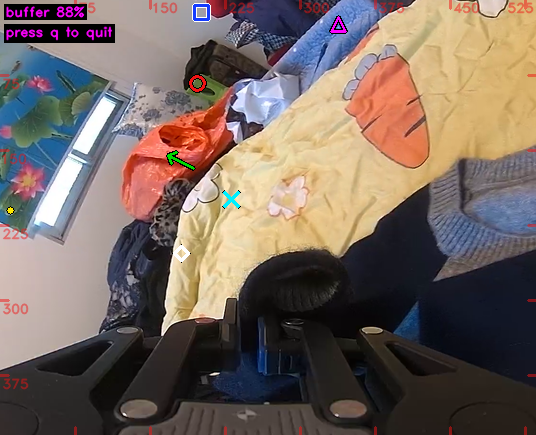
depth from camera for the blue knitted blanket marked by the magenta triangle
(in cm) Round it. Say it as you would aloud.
fifty-six centimetres
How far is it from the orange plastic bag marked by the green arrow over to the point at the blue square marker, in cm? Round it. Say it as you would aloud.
one hundred ninety centimetres
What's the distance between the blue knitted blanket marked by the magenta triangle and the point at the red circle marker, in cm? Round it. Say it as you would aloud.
one hundred seventy-two centimetres
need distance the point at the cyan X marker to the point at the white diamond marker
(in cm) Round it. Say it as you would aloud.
thirteen centimetres
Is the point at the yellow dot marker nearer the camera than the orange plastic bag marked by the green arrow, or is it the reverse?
the orange plastic bag marked by the green arrow
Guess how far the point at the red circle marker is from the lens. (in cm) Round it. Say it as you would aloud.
two hundred eleven centimetres
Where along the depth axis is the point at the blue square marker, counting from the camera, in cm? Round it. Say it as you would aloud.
two hundred nineteen centimetres
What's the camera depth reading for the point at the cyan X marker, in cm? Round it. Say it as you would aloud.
sixty centimetres
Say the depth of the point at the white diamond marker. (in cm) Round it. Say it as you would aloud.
sixty centimetres
